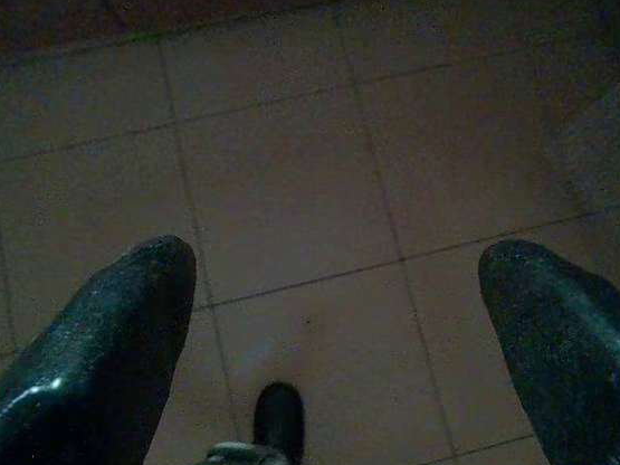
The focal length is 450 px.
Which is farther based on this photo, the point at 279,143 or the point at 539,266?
the point at 279,143

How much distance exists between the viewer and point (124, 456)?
71mm

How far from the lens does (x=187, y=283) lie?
0.293ft

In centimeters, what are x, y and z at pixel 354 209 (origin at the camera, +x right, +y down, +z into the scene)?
(7.1, -3.6, 71.6)

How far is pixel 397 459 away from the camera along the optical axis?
652mm

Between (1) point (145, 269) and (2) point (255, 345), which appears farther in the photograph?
(2) point (255, 345)

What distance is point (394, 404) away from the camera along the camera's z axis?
66.6 cm

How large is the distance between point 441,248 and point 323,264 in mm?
187

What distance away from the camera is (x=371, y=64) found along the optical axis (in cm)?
76.1

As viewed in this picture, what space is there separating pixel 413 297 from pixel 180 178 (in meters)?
0.413

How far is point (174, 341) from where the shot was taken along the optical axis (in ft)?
0.308

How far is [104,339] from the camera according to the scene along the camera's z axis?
62 mm

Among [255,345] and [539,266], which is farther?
[255,345]

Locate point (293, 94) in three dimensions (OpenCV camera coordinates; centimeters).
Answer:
(-2.7, -22.7, 75.0)

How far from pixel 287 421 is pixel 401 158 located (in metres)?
0.441

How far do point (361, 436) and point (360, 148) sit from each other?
0.442 meters

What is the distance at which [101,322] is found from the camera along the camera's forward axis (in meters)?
0.062

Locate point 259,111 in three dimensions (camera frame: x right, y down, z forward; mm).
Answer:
(-82, -198, 746)

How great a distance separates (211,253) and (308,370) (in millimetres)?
232

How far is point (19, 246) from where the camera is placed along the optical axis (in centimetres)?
71.0
